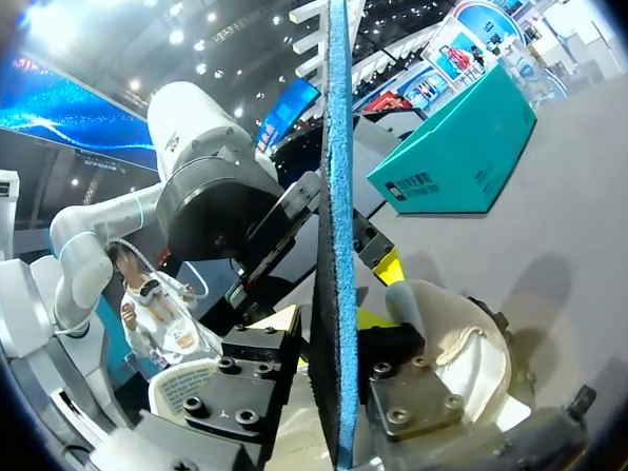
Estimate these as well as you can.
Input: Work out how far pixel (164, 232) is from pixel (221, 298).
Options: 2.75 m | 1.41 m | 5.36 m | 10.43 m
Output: 2.75 m
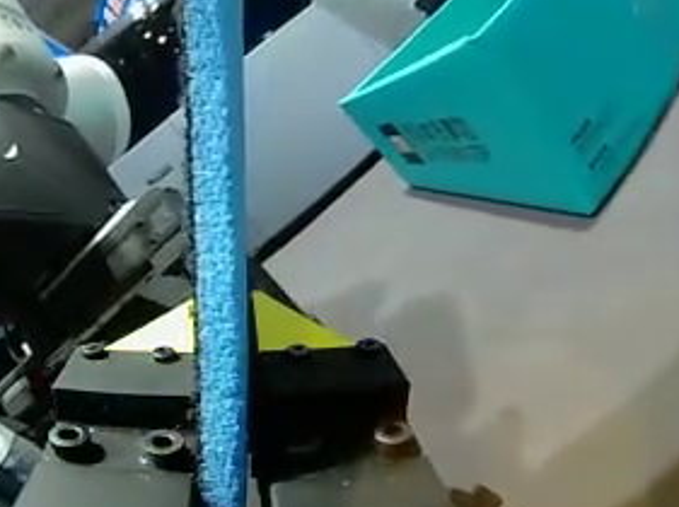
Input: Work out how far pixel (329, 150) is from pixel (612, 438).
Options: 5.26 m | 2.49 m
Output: 2.49 m
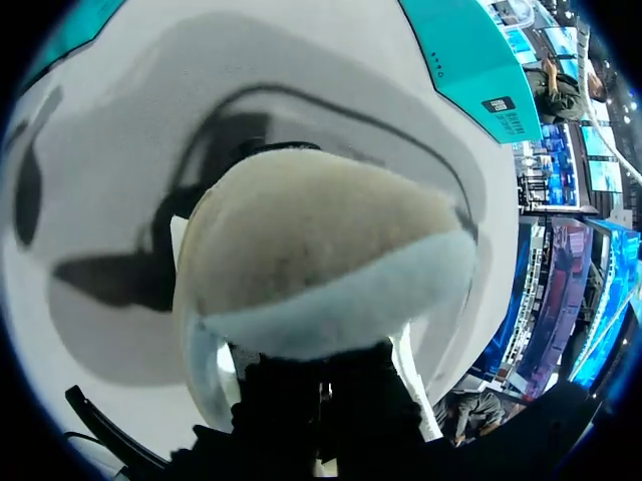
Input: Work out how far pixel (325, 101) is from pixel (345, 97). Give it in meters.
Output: 0.02 m
